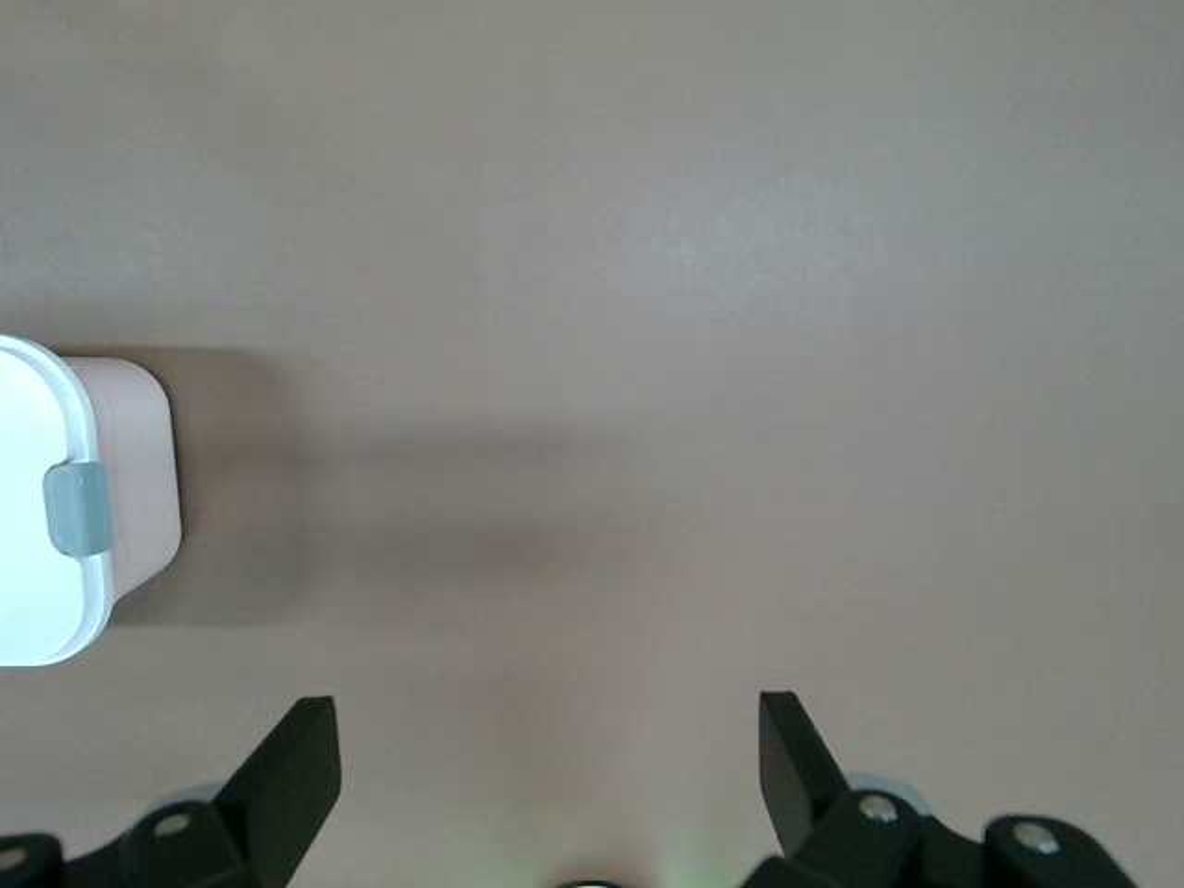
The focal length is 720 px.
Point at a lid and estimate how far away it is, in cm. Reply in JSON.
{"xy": [56, 507], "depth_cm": 47.5}
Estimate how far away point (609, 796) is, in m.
0.681
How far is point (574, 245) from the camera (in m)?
0.595
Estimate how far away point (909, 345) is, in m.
0.597
